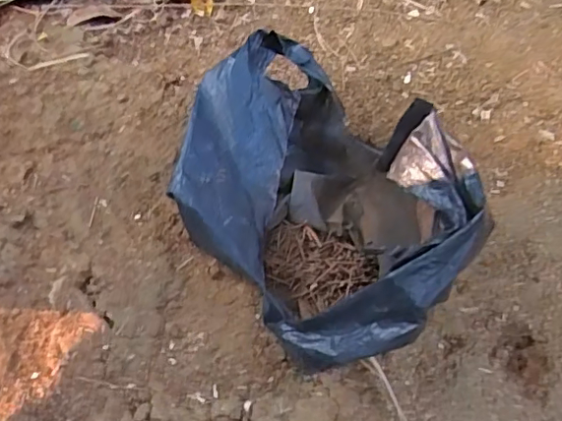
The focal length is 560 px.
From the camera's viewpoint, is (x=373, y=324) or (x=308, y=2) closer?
(x=373, y=324)

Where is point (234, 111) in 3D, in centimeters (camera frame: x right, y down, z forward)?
(-4.0, -8.5, 48.0)

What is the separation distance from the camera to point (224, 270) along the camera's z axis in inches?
18.57

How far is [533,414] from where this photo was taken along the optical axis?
428 millimetres

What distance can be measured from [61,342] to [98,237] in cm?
9.6

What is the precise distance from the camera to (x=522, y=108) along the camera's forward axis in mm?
576

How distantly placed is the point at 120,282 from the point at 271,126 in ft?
0.609

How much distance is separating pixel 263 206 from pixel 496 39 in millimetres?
364

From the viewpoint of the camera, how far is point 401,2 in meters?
0.668

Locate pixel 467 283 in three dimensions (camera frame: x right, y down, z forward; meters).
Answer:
(0.156, 0.062, 0.479)

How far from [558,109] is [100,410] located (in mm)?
511

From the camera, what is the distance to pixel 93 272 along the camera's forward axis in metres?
0.475

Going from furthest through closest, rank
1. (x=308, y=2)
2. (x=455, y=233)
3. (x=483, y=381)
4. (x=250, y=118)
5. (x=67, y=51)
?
1. (x=308, y=2)
2. (x=67, y=51)
3. (x=250, y=118)
4. (x=483, y=381)
5. (x=455, y=233)

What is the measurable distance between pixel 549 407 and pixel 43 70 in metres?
0.574

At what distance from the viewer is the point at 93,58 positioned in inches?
23.62

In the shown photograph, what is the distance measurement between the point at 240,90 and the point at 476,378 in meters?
0.301

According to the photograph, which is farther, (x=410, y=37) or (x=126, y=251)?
(x=410, y=37)

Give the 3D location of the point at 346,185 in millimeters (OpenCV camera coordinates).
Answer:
(60, -23, 518)

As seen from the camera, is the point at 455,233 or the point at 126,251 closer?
the point at 455,233

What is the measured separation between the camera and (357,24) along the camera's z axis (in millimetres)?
654

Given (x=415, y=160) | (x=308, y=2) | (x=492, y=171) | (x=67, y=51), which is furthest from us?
(x=308, y=2)

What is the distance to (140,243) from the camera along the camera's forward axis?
1.606 ft

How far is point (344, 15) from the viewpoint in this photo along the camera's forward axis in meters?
0.666
